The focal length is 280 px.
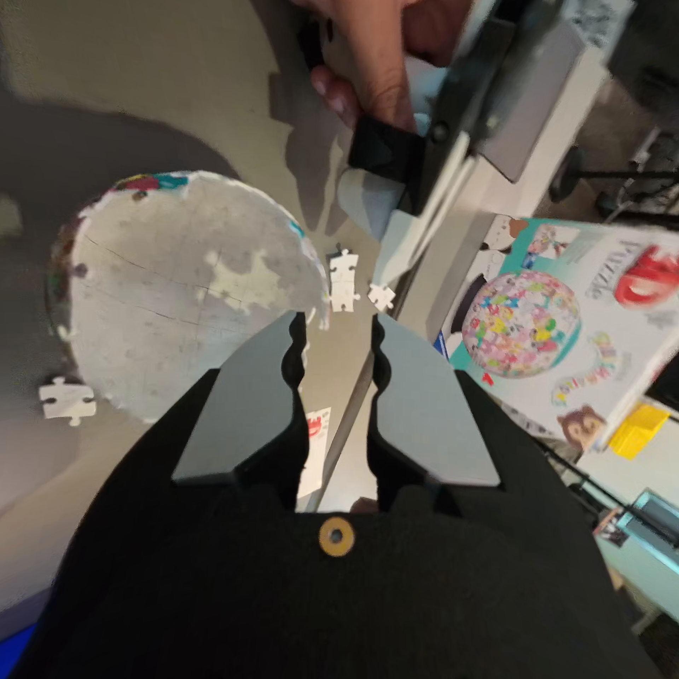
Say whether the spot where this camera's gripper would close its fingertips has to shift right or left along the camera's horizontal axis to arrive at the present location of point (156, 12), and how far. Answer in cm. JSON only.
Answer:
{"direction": "left", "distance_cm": 9.3}

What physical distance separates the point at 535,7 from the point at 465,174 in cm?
7.9

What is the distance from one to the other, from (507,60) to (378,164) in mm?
62

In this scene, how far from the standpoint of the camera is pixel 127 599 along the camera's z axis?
0.042m

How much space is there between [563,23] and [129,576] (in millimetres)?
472

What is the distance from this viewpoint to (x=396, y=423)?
0.074 meters

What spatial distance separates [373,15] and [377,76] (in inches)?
0.81

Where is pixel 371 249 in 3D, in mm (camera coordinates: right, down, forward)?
(31, -87, 276)

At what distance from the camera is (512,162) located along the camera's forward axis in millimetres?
318

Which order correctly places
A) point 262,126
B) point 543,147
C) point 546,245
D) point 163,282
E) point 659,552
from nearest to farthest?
1. point 163,282
2. point 262,126
3. point 546,245
4. point 543,147
5. point 659,552

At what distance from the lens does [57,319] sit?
102mm

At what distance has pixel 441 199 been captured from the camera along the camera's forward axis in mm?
176

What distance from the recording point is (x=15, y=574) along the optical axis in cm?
23.8

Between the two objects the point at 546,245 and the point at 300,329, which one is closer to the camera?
the point at 300,329

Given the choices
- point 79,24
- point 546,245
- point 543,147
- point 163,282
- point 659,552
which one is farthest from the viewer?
point 659,552

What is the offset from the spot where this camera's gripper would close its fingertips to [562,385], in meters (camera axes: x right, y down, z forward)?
(0.214, 0.054, 0.129)

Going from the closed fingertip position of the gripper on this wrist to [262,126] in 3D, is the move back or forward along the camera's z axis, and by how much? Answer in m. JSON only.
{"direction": "forward", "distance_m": 0.046}

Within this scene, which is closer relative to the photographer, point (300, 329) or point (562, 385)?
point (300, 329)

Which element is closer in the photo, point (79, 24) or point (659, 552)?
point (79, 24)

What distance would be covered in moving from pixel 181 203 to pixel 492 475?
0.437 ft

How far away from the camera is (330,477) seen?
0.412 metres

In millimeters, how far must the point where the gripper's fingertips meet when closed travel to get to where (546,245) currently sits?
278

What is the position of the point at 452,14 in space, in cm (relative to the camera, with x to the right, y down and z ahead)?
(5.5, -15.8, 13.9)

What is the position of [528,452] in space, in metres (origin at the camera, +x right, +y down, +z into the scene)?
(0.045, 0.027, 0.068)

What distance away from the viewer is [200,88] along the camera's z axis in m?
0.166

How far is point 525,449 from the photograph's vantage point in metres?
0.069

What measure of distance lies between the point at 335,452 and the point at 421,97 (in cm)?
37.7
